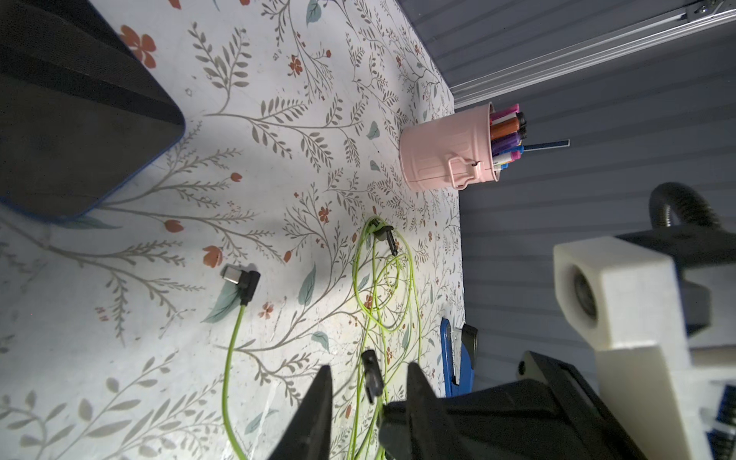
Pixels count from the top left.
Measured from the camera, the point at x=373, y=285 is 28.3 cm away.
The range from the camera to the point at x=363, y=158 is 28.1 cm.
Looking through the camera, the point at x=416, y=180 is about 36.1 cm away.
